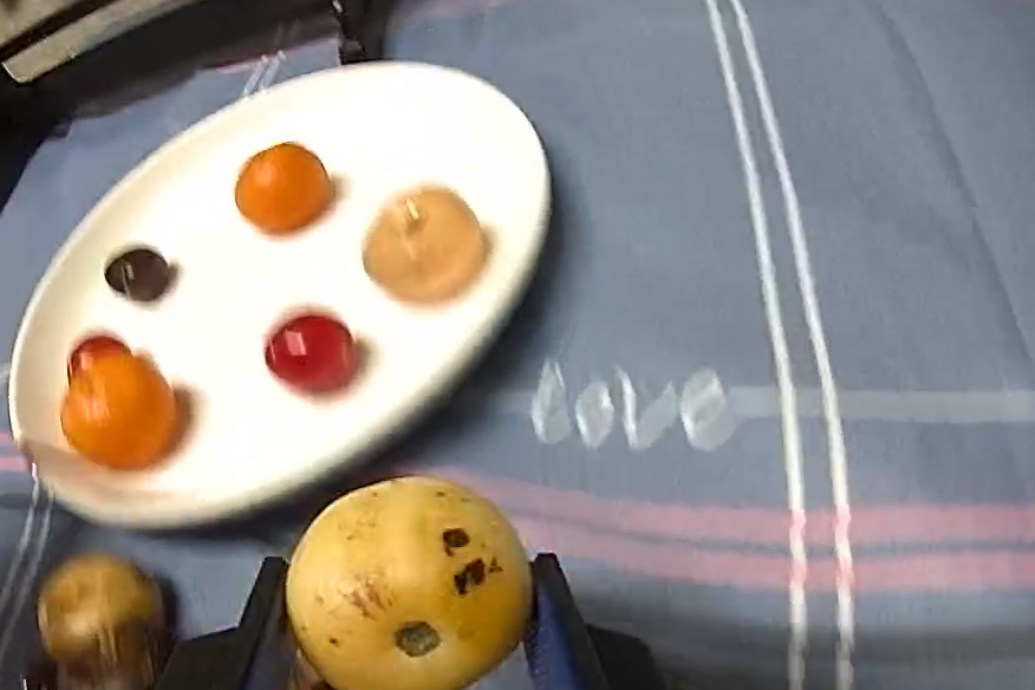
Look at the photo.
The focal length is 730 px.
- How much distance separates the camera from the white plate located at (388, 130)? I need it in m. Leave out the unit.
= 0.340
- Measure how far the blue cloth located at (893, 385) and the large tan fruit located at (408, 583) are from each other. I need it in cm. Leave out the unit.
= 17.2
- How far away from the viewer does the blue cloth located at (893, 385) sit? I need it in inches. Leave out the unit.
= 7.3
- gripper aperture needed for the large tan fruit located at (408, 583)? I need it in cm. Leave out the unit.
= 3.8
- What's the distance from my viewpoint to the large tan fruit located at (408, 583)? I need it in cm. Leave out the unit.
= 10.2
